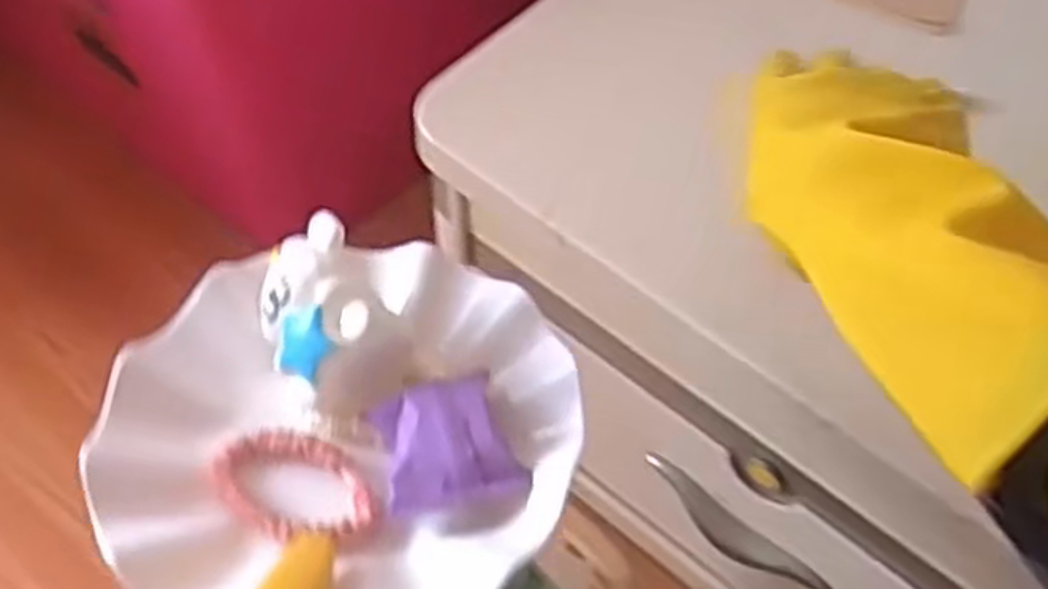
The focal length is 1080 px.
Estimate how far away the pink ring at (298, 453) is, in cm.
40.9
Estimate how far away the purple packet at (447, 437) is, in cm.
41.1
